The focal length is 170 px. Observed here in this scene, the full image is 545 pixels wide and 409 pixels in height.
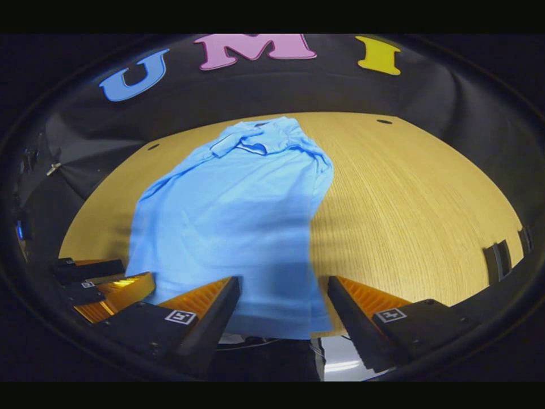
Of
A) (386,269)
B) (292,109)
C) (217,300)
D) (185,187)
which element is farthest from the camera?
(292,109)

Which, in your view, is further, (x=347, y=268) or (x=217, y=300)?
(x=347, y=268)

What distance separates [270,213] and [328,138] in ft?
0.83

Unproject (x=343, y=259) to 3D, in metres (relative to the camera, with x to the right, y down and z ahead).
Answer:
(0.071, 0.061, 0.153)

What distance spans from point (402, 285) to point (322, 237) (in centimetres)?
11.2

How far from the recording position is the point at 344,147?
1.000ft

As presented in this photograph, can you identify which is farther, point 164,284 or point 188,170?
point 188,170

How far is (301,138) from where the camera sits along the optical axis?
0.34 metres

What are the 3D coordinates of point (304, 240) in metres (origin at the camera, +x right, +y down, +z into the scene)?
(0.033, 0.043, 0.175)

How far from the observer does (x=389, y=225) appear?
0.548 feet

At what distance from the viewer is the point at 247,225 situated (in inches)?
7.94

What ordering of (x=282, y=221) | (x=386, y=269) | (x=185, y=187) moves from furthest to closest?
(x=185, y=187) → (x=282, y=221) → (x=386, y=269)

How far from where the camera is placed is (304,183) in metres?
0.24

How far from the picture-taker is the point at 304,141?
1.081 ft

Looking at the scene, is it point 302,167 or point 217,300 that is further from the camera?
point 302,167

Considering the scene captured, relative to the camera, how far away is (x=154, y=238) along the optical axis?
7.86 inches

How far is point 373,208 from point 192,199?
0.26 metres

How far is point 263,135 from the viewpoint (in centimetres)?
38.4

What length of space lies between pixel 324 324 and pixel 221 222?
176 millimetres

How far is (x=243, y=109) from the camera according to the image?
57.0 centimetres

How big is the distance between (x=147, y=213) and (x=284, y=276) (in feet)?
0.83

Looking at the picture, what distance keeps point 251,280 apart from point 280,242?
0.06 m

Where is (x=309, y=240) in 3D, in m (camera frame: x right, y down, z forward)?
(0.039, 0.042, 0.175)
